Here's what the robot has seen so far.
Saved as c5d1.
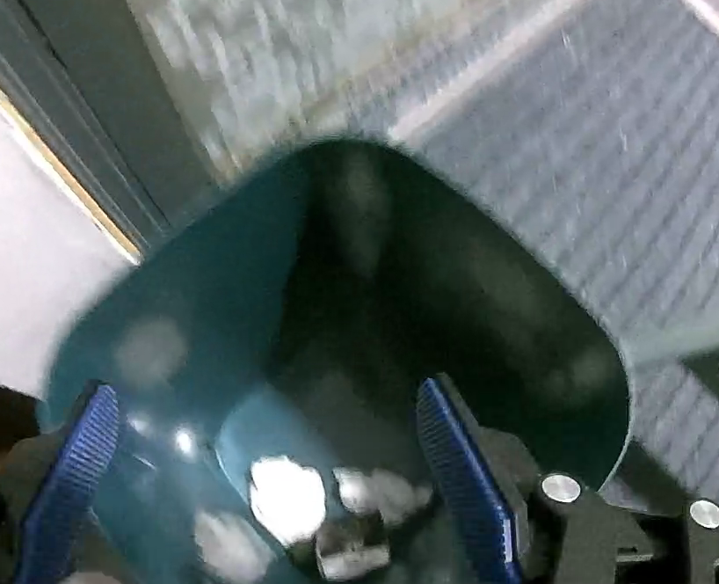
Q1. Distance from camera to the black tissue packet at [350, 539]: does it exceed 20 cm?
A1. yes

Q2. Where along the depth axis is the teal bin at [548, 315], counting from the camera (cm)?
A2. 25.9 cm

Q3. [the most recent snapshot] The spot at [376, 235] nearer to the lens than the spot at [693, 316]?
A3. yes

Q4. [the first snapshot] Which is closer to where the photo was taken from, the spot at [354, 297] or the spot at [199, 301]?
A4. the spot at [199, 301]

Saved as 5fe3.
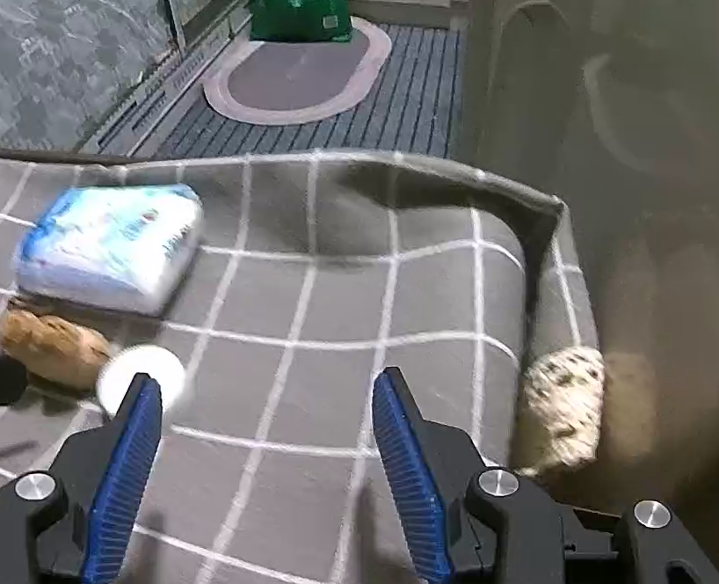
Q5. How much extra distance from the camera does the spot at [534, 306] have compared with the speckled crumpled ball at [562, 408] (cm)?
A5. 3.2 cm

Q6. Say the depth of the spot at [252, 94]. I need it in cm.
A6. 111.6 cm

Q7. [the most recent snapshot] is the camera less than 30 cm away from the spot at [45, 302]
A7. yes

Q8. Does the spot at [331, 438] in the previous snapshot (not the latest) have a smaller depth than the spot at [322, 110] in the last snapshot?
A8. yes

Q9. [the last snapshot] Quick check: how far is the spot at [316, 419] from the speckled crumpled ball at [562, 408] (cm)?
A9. 7.9 cm

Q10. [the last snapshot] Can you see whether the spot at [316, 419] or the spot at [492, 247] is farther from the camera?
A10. the spot at [492, 247]

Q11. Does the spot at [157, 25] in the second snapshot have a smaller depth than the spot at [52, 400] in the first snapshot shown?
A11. no

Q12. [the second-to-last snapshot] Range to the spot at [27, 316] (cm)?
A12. 29.0 cm

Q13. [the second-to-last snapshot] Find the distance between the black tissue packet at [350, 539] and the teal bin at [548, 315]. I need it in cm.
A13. 25.1 cm

